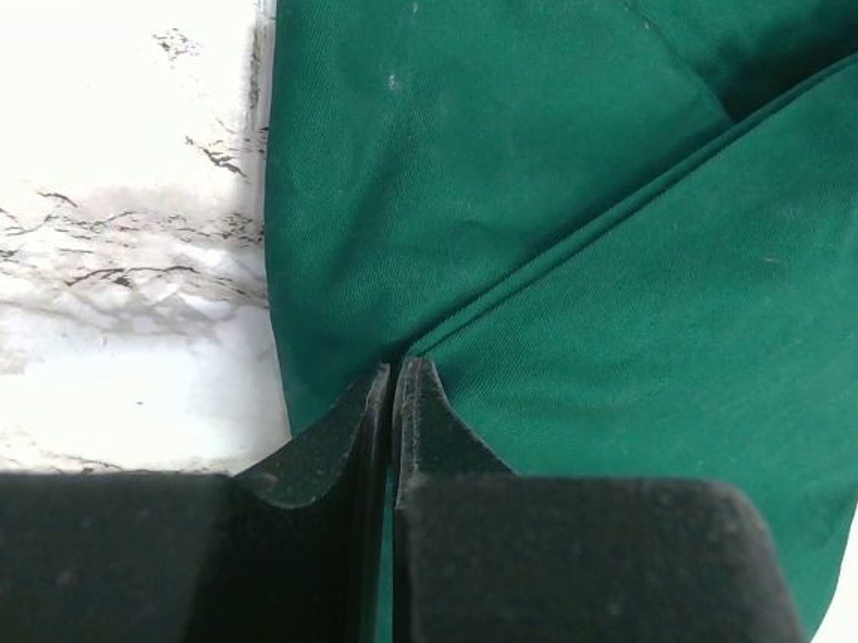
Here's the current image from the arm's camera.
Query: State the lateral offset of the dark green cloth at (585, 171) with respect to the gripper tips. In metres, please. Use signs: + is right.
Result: 0.062
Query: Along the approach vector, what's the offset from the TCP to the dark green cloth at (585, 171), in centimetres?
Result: 7.8
